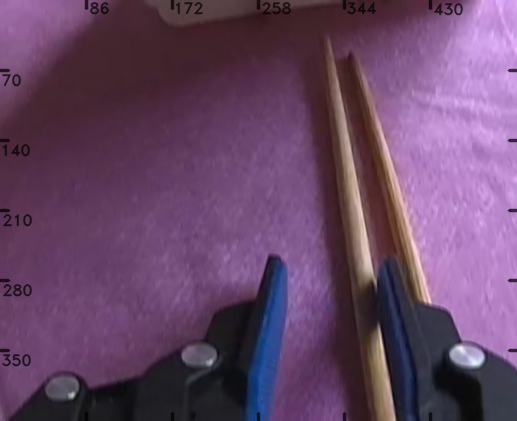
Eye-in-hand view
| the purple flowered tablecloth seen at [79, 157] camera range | 15.7 cm |
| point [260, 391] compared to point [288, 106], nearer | point [260, 391] |
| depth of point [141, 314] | 14.3 cm |
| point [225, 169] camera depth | 14.8 cm |
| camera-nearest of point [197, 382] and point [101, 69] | point [197, 382] |
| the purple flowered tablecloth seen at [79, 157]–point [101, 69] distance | 3.6 cm |
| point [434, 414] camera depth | 6.8 cm |
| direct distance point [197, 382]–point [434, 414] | 4.2 cm |
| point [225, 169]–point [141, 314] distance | 5.6 cm |
